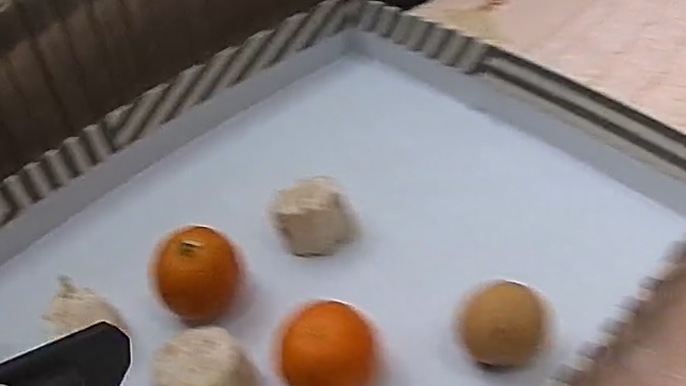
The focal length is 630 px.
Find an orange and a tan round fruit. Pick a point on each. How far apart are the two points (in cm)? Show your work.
Orange: pixel (326, 345), depth ≈ 17.9 cm
Tan round fruit: pixel (502, 318), depth ≈ 18.0 cm
Difference in the image plane ≈ 5.2 cm
Depth difference = 18.0 - 17.9 = 0.1 cm
Total distance = √(difference in the image plane² + depth difference²) = √(5.2² + 0.1²) = 5.2 cm
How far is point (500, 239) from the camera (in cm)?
23.3
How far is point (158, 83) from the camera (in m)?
0.429
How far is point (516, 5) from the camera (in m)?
0.373
